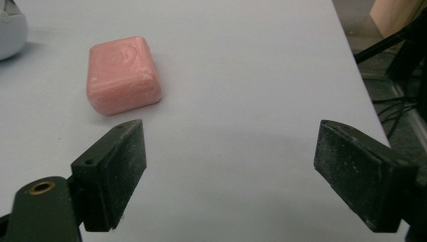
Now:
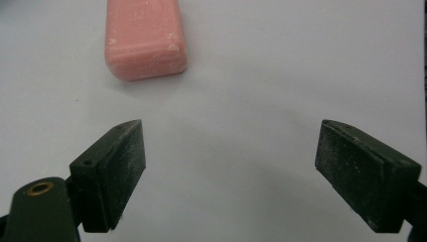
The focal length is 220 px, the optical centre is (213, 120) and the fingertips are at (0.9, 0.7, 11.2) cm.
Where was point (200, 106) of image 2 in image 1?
[177, 125]
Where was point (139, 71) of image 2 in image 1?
[118, 102]
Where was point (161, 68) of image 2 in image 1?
[138, 97]
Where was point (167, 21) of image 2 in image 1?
[141, 60]
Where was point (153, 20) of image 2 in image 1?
[129, 61]
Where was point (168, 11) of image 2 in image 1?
[141, 54]
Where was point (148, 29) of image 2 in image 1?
[124, 67]
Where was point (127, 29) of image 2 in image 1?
[106, 70]
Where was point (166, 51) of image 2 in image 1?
[141, 81]
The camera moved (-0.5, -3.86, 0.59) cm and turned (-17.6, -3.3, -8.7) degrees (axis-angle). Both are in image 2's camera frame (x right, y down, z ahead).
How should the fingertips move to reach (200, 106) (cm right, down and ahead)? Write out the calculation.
Same point in image 1: (177, 125)
Lens distortion: small
Without the rotation = (177, 125) rotated by (17.6, 3.3, 8.7) degrees = (194, 51)
Shift in y = 51 - 106 = -55 px
Pixels from centre = 51 - 120 = -69 px
Depth = (focal length · move down - pixels from centre · move ahead) / shift = (220 · (-3.86) - (-69) · 0.59) / (-55) = (-849.2 - (-40.71)) / (-55) = -808.49 / (-55) = 14.7 cm
Right of the camera = (x - centre x) · depth / focal length = (200 - 213) · 14.7 / 220 = -0.9 cm
Down from the camera = (y - centre y) · depth / focal length = (106 - 120) · 14.7 / 220 = -0.9 cm
From the fingertips = (right, down, depth) - fingertips = (-0.9, -0.9, 14.7) - (0.9, 0.7, 11.2) = (-1.8, -1.6, 3.5) cm
Between the fingers? no
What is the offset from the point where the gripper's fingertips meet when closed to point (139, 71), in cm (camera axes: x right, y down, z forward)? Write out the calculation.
Same point in image 1: (118, 102)
Lens distortion: small
Without the rotation = (118, 102) rotated by (17.6, 3.3, 8.7) degrees = (135, 17)
Shift in y = 17 - 71 = -54 px
Pixels from centre = 17 - 120 = -103 px
Depth = (focal length · move down - pixels from centre · move ahead) / shift = (220 · (-3.86) - (-103) · 0.59) / (-54) = (-849.2 - (-60.77)) / (-54) = -788.43 / (-54) = 14.6 cm
Right of the camera = (x - centre x) · depth / focal length = (139 - 213) · 14.6 / 220 = -4.9 cm
Down from the camera = (y - centre y) · depth / focal length = (71 - 120) · 14.6 / 220 = -3.3 cm
From the fingertips = (right, down, depth) - fingertips = (-4.9, -3.3, 14.6) - (0.9, 0.7, 11.2) = (-5.8, -4.0, 3.4) cm
Between the fingers? no
